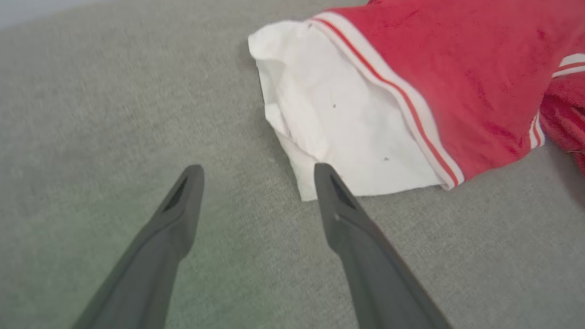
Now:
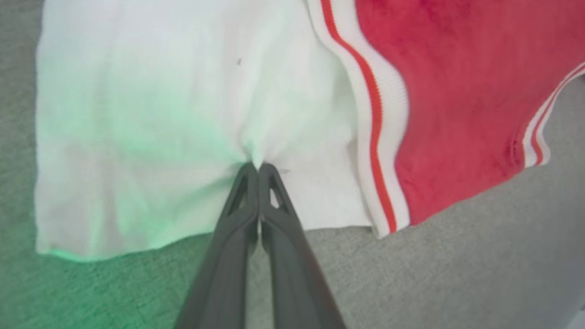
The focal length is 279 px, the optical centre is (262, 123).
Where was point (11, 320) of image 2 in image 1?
out of view
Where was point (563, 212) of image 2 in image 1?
[532, 282]
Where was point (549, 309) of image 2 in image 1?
out of view
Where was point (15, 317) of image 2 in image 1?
out of view
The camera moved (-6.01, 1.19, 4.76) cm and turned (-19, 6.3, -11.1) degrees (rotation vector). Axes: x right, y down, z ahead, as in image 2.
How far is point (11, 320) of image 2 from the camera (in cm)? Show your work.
In image 1: out of view, so can't triangulate
Depth by eye: about 8.0 cm
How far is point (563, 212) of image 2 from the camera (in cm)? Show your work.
In image 1: (532, 282)
Lens distortion: too large to triangulate
Depth by eye: about 17.4 cm
